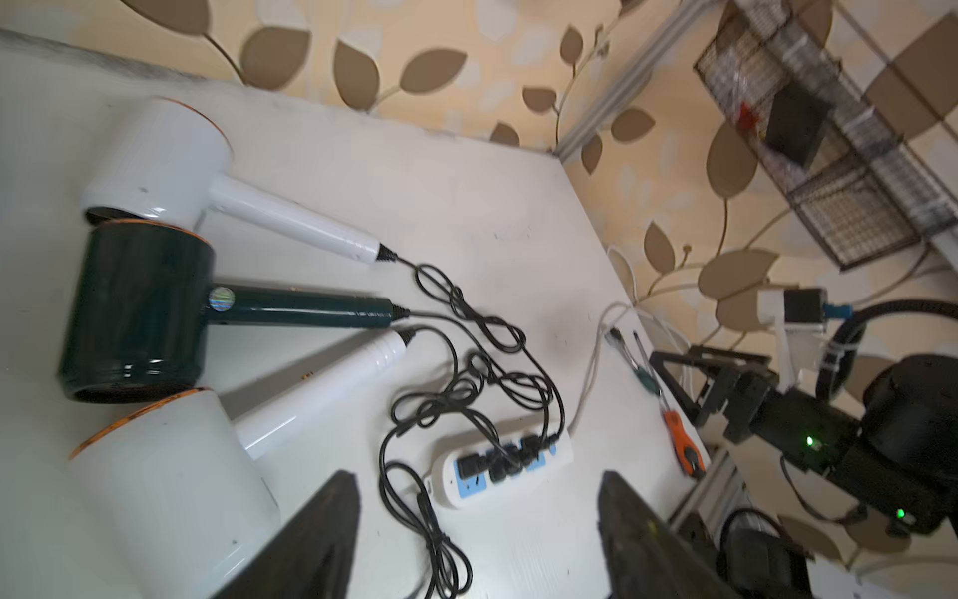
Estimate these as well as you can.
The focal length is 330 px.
How far does the white power strip seen at (457, 491) sit from the gripper fingertips?
That's about 27.4 centimeters.
